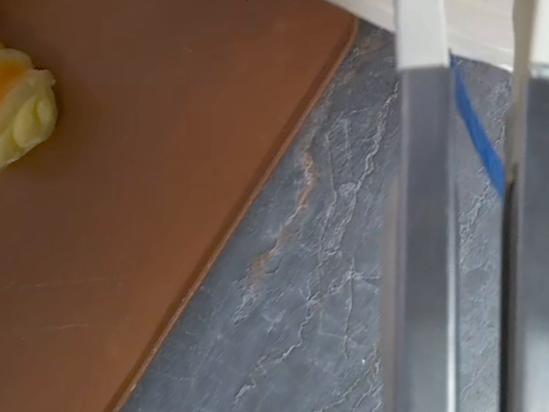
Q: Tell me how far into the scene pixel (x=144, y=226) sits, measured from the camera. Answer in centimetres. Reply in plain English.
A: I'd say 34.9 centimetres.
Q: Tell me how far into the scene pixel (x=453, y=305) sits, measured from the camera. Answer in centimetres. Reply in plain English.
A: I'd say 6.0 centimetres.
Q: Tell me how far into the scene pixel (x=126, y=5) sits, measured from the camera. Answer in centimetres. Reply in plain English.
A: I'd say 35.1 centimetres.
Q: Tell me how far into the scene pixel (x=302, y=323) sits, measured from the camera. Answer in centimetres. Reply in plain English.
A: I'd say 32.7 centimetres.
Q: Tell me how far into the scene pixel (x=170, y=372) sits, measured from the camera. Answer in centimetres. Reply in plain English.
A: I'd say 34.9 centimetres.
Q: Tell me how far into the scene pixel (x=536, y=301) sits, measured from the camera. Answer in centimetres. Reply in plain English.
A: I'd say 5.8 centimetres.
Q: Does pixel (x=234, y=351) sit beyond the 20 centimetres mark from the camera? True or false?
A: true
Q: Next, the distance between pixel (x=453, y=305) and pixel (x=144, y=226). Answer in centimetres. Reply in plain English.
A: Estimated: 30.1 centimetres.
